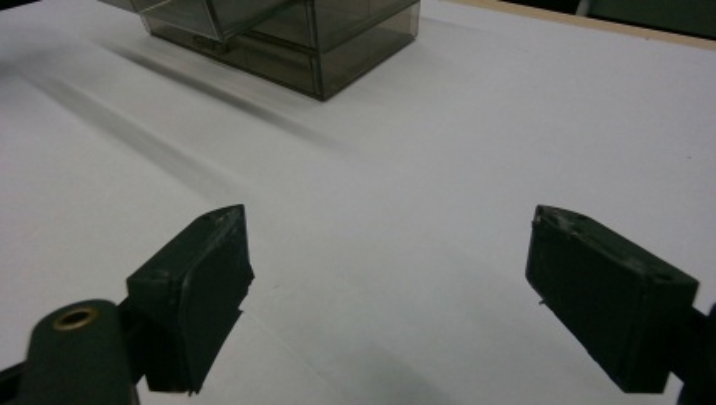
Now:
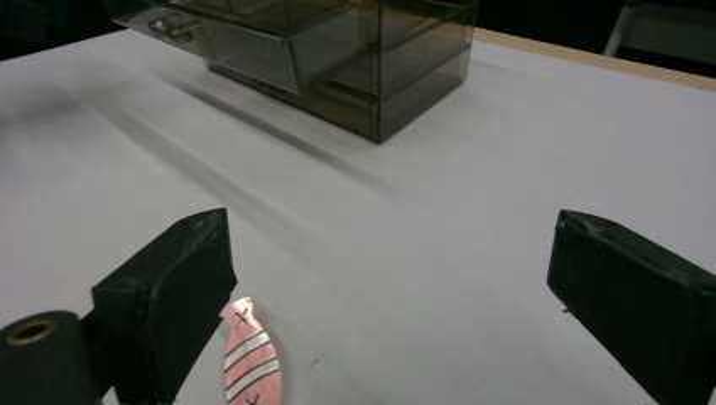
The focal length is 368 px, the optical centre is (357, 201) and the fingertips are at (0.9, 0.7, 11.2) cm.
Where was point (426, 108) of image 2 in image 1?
[375, 65]
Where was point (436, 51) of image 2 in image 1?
[381, 5]
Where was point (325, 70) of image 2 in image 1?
[250, 17]
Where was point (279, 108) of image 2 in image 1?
[223, 71]
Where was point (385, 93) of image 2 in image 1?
[325, 46]
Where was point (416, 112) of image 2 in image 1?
[363, 68]
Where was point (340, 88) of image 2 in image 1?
[280, 43]
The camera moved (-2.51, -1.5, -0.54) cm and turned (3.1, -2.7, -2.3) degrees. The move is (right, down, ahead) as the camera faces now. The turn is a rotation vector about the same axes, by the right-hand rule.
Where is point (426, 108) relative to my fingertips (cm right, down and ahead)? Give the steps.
In image 1: (375, 65)
Lens distortion: small
Without the rotation = (375, 65) rotated by (-3.1, 2.7, 2.3) degrees = (397, 88)
Disparity in x = 397 - 426 = -29 px
Pixels from centre = 397 - 357 = 40 px
Depth = (focal length · move right - pixels from centre · move ahead) / disparity = (368 · (-2.51) - 40 · (-0.54)) / (-29) = (-923.68 - (-21.6)) / (-29) = -902.08 / (-29) = 31.1 cm
Right of the camera = (x - centre x) · depth / focal length = (426 - 357) · 31.1 / 368 = 5.8 cm
Down from the camera = (y - centre y) · depth / focal length = (108 - 201) · 31.1 / 368 = -7.9 cm
From the fingertips = (right, down, depth) - fingertips = (5.8, -7.9, 31.1) - (0.9, 0.7, 11.2) = (4.9, -8.6, 19.9) cm
Between the fingers? no
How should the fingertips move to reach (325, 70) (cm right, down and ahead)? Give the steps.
In image 1: (250, 17)
Lens distortion: small
Without the rotation = (250, 17) rotated by (-3.1, 2.7, 2.3) degrees = (278, 40)
Disparity in x = 278 - 325 = -47 px
Pixels from centre = 278 - 357 = -79 px
Depth = (focal length · move right - pixels from centre · move ahead) / disparity = (368 · (-2.51) - (-79) · (-0.54)) / (-47) = (-923.68 - 42.66) / (-47) = -966.34 / (-47) = 20.6 cm
Right of the camera = (x - centre x) · depth / focal length = (325 - 357) · 20.6 / 368 = -1.8 cm
Down from the camera = (y - centre y) · depth / focal length = (70 - 201) · 20.6 / 368 = -7.3 cm
From the fingertips = (right, down, depth) - fingertips = (-1.8, -7.3, 20.6) - (0.9, 0.7, 11.2) = (-2.7, -8.0, 9.4) cm
Between the fingers? no
